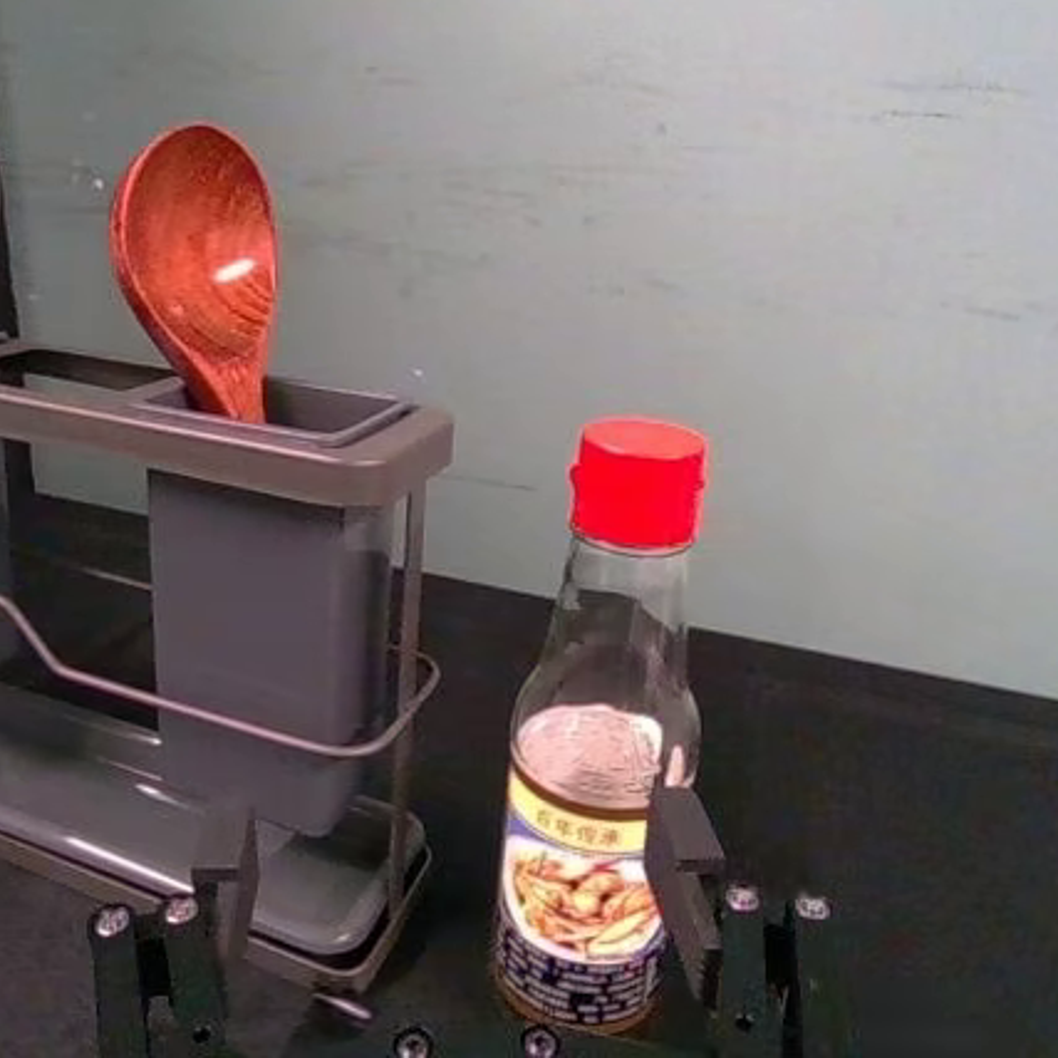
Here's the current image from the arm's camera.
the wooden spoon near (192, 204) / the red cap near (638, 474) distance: 14.5 centimeters
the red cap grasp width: 2.9 centimeters
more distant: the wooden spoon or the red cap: the wooden spoon
